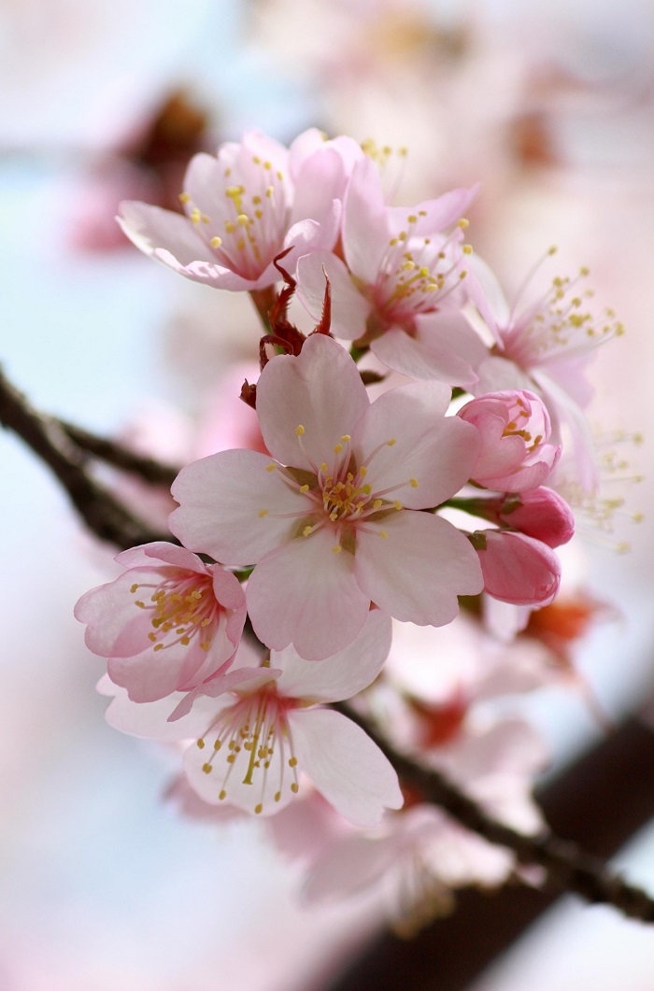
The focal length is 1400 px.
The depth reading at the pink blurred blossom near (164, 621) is 16.4 centimeters.
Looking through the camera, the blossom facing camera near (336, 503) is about 16.2 centimeters away.
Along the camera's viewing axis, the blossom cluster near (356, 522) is 16.3 centimeters out.
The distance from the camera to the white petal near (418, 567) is 15.4 centimeters.
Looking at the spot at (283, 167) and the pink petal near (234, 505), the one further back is the spot at (283, 167).
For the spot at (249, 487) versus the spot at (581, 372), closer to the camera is the spot at (249, 487).
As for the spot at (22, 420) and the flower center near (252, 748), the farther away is the spot at (22, 420).
